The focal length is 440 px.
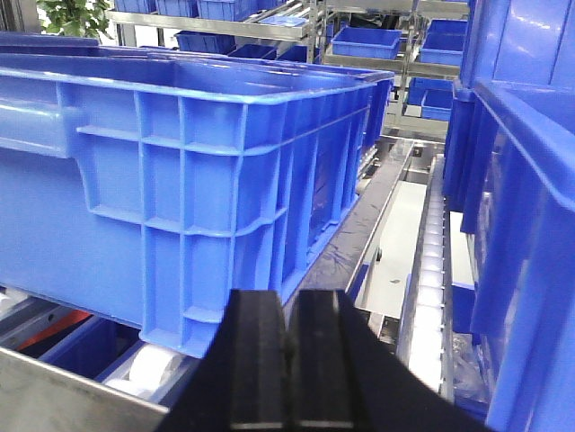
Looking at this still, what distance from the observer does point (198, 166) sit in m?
0.24

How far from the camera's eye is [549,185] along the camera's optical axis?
0.558 ft

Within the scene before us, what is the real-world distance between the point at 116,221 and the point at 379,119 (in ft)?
2.63

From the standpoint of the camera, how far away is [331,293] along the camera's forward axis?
0.11 meters

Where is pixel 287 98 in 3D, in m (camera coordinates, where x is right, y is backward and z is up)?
(0.000, -0.253, 0.058)

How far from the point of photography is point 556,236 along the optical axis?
7.05 inches

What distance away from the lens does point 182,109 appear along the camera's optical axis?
22.3 cm

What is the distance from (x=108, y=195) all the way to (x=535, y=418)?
0.793ft

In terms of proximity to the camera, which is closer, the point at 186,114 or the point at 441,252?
the point at 186,114

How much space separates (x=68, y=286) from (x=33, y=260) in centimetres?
3.3

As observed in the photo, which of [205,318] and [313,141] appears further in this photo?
[313,141]

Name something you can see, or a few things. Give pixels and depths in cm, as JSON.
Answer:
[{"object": "roller track", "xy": [431, 270], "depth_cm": 45.5}]

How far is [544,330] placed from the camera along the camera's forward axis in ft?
0.65

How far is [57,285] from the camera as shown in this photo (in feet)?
1.03

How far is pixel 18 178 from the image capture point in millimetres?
291

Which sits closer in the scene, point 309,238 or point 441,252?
point 309,238

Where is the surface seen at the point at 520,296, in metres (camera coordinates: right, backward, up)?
(0.105, -0.203, -0.043)

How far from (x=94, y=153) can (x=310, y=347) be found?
0.688 feet
